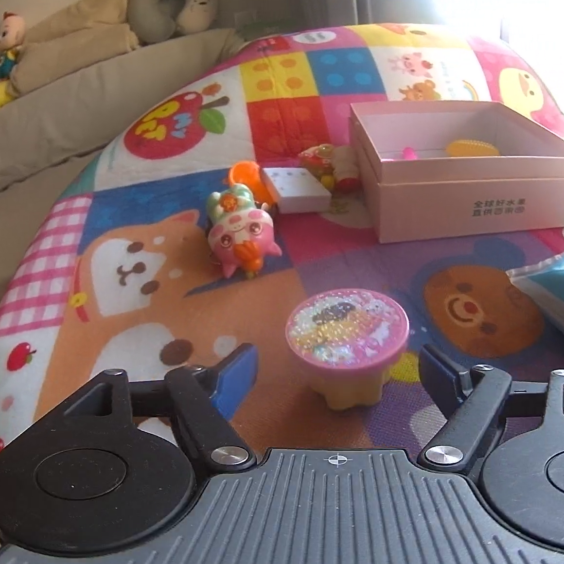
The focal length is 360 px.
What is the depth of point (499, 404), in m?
0.078
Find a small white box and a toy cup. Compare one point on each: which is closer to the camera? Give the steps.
Small white box: pixel (292, 187), depth ~ 32.2 cm
Toy cup: pixel (347, 336), depth ~ 14.0 cm
Depths: 14.0 < 32.2
Closer to the camera: toy cup
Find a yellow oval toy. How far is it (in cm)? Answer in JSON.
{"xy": [460, 148], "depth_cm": 38.3}
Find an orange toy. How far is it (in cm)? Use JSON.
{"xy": [244, 172], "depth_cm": 32.3}
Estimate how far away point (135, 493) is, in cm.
4.5
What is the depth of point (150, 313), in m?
0.236
